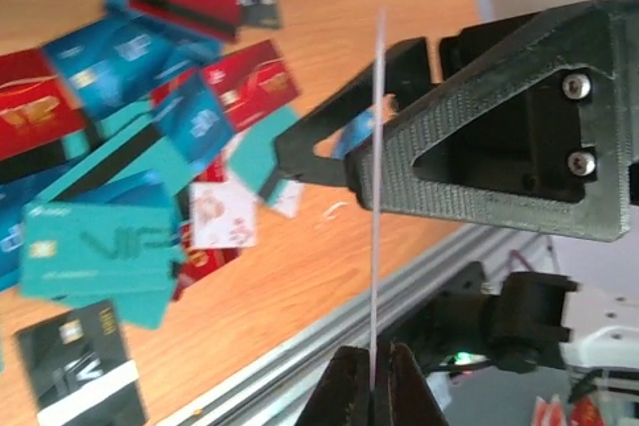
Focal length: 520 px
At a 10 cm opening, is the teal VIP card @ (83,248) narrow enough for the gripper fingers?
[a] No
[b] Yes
b
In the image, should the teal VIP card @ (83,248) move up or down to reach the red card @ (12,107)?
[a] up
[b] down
a
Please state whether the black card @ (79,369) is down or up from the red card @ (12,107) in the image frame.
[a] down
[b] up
a
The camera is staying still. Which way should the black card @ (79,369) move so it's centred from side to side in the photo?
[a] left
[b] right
b
